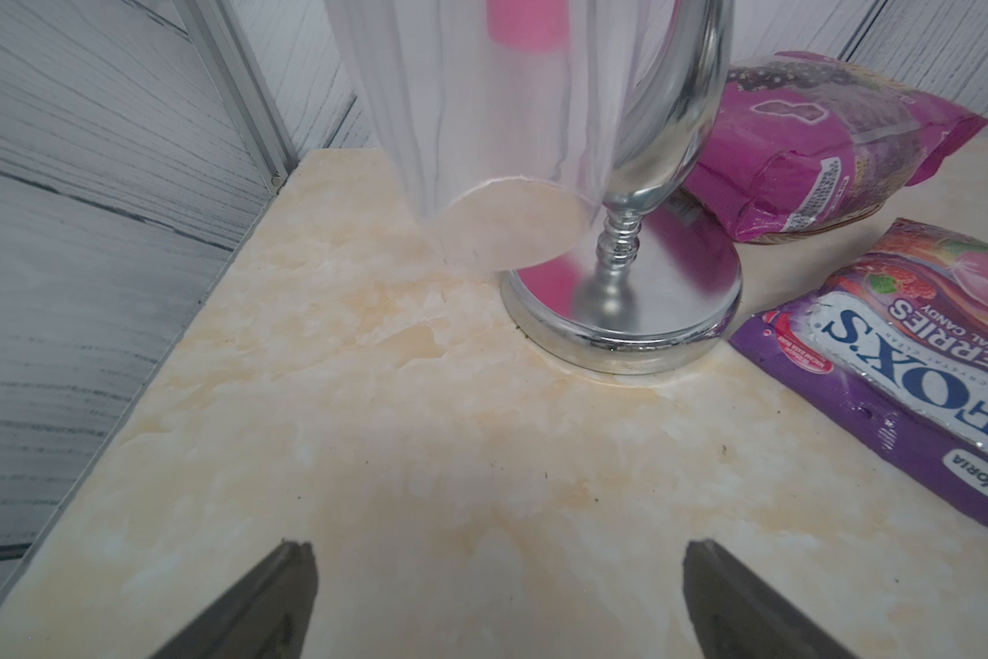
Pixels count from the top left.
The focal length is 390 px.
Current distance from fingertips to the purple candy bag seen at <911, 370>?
8.7in.
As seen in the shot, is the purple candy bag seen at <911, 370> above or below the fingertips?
Above.
